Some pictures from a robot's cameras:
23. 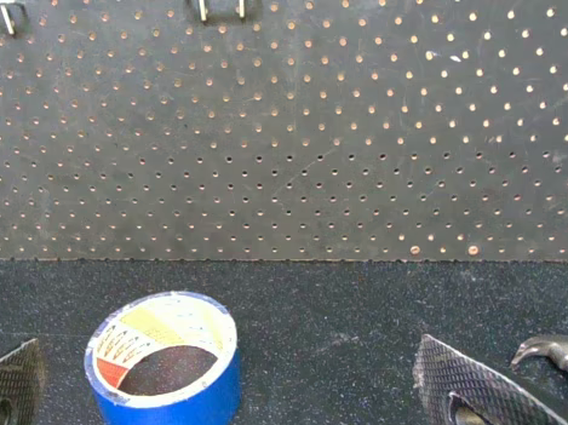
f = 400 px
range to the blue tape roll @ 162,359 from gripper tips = 21.2 centimeters
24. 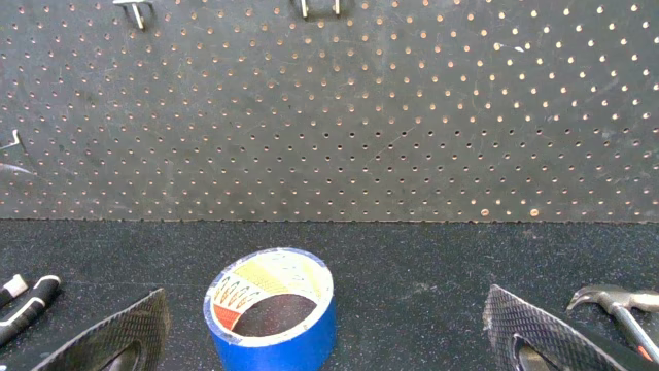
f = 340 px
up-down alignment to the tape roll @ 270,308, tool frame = Down 15.4 centimeters
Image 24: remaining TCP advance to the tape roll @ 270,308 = 13.2 centimeters
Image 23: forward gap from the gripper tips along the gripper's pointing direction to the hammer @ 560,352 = 12.1 centimeters
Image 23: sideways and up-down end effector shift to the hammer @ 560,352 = Right 21.8 centimeters / down 12.8 centimeters
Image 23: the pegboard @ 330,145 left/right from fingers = Right 7.7 centimeters
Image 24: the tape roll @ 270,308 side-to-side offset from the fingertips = Left 5.2 centimeters
